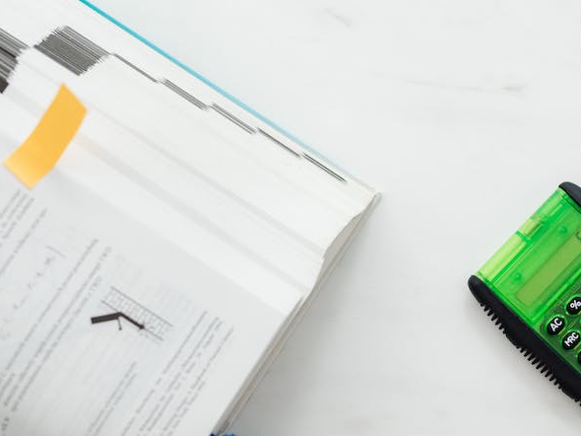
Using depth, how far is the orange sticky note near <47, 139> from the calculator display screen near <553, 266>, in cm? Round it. 20
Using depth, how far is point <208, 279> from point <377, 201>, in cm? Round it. 8
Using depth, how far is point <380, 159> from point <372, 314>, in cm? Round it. 6
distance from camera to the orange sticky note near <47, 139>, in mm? 420
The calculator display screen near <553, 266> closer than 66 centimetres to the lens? yep
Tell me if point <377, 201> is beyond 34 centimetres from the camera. yep
